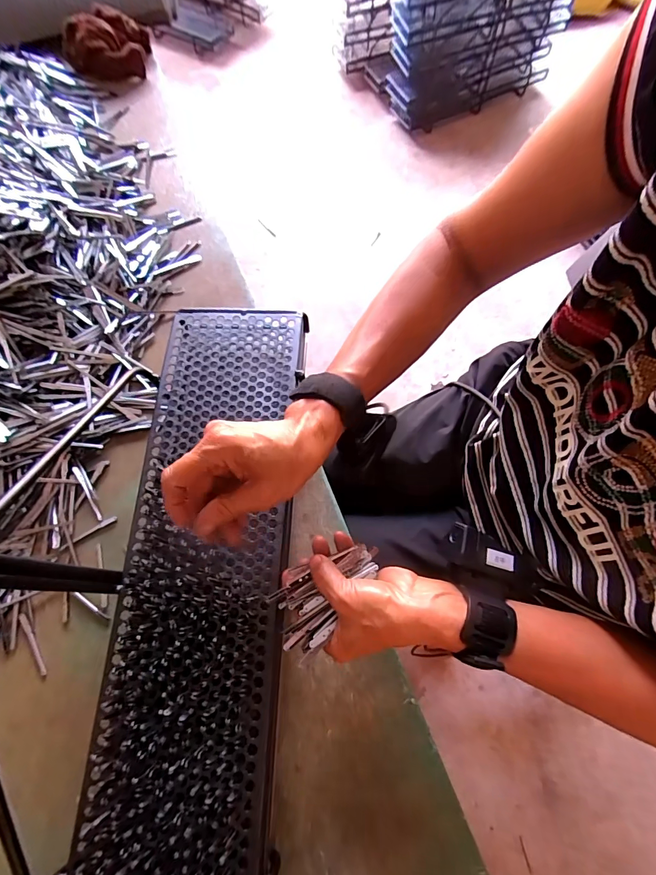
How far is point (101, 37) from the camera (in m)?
0.587
